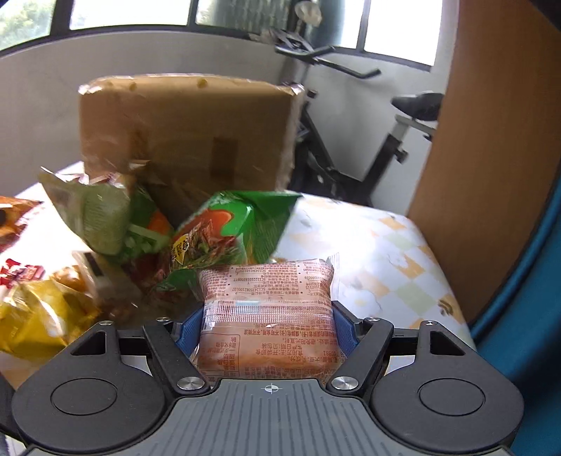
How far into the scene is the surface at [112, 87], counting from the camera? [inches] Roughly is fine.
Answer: roughly 10 in
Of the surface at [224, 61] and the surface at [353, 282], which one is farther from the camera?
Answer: the surface at [224, 61]
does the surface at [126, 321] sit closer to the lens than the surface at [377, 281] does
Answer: yes
